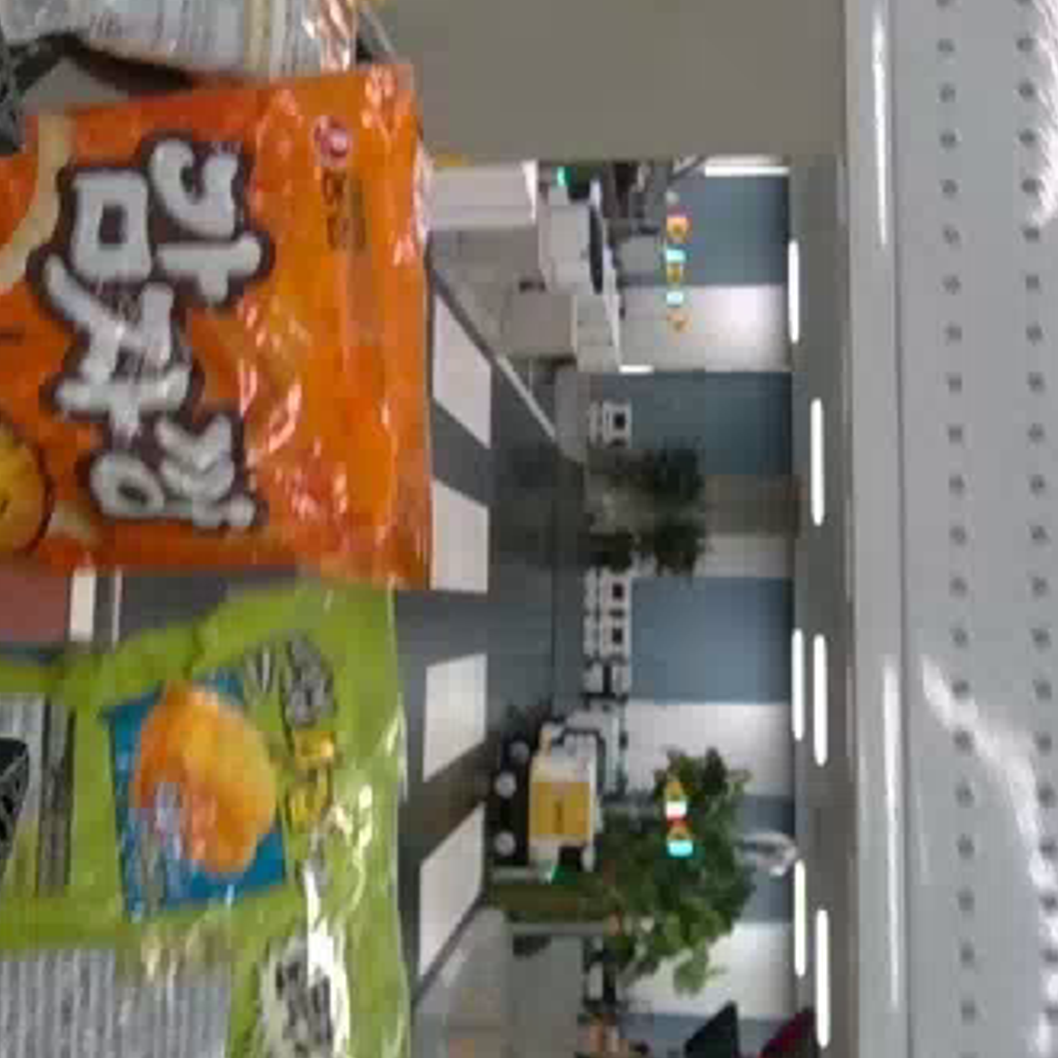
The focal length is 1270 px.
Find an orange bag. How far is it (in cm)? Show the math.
Location: (126, 344)
Endpoints: (33, 118), (44, 558)
Span in the image = √((44 − 33)² + (558 − 118)²) = 440 px
Physical span ≈ 13.1 cm
Depth = focal length × physical span ÷ span in the image = 1270 × 13.1 ÷ 440 = 37.8 cm
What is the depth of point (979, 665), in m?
0.391
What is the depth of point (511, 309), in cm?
750.4
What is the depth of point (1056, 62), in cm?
40.9
